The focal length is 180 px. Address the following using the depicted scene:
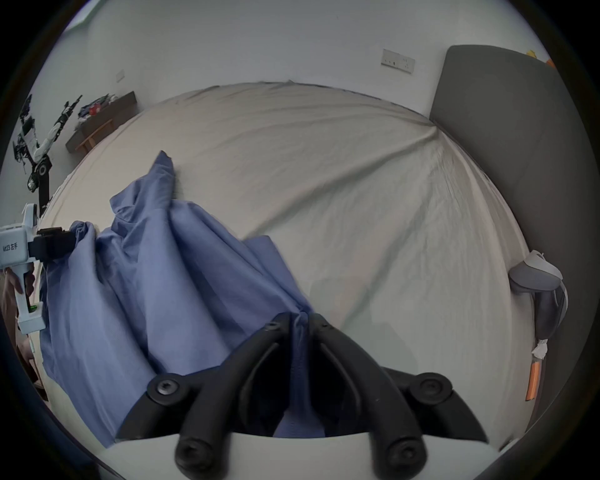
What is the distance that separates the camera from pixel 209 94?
618 mm

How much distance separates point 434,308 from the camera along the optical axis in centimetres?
12.1

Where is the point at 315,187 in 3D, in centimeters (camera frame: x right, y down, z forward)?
(1.8, -6.0, 19.7)

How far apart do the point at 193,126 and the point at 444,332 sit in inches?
23.35

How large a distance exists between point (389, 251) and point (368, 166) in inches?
5.64

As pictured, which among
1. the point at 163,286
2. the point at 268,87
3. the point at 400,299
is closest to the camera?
the point at 163,286

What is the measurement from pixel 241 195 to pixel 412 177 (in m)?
0.247

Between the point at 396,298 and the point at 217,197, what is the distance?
0.208 m

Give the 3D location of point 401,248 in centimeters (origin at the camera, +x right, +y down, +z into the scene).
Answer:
(9.9, 0.8, 15.5)

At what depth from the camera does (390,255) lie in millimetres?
151

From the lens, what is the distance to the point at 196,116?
1.297 ft

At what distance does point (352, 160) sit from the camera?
238 millimetres

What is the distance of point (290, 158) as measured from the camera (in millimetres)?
233

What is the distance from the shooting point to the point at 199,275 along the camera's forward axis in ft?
0.423

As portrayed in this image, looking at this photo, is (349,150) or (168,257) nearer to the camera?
(168,257)

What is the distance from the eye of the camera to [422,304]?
0.406 feet

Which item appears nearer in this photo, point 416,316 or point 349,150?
point 416,316

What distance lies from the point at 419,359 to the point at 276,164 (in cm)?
26.4

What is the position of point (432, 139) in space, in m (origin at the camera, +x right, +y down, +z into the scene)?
(0.387, -0.294, 0.369)

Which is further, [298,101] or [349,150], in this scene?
[298,101]

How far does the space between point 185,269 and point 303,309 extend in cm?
9.4

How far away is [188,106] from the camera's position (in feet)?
1.674

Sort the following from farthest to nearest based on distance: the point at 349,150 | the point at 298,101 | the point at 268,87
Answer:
the point at 268,87 → the point at 298,101 → the point at 349,150
